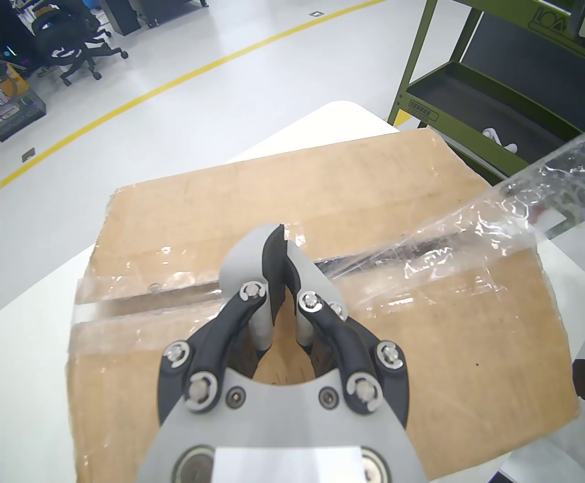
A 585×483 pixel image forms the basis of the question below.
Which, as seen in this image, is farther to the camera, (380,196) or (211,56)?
(211,56)

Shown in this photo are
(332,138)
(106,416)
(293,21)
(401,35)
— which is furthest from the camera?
(293,21)

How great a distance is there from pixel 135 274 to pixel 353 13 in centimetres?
322.9

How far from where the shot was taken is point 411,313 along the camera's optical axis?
134 millimetres

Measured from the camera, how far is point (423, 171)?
179mm

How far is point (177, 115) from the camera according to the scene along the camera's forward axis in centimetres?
153.0

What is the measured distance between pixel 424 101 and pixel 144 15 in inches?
134.14

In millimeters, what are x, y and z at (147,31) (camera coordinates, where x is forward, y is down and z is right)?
(2299, -2455, -1580)

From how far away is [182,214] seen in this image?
0.179m

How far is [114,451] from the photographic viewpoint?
0.117 metres

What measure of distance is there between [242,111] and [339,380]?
1.743 m

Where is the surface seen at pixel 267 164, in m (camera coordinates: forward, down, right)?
(0.201, -0.073, -0.016)

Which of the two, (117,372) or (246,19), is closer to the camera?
(117,372)

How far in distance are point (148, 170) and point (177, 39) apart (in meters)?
1.860

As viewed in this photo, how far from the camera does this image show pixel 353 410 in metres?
0.058

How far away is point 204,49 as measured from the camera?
6.388 feet

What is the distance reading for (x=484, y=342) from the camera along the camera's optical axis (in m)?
0.125

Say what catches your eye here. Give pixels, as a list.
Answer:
- clear tape [458, 228]
